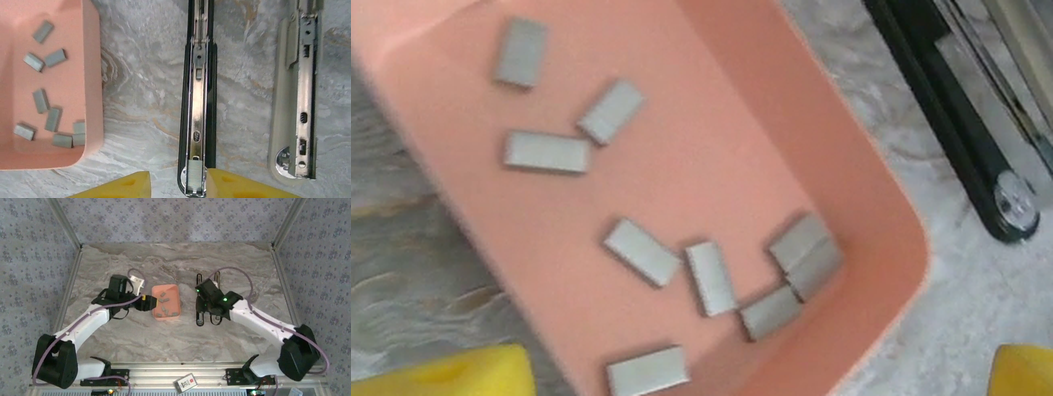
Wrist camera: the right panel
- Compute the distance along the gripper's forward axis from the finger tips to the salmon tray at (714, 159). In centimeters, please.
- 15.3 centimeters
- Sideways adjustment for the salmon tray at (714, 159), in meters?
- 0.018 meters left
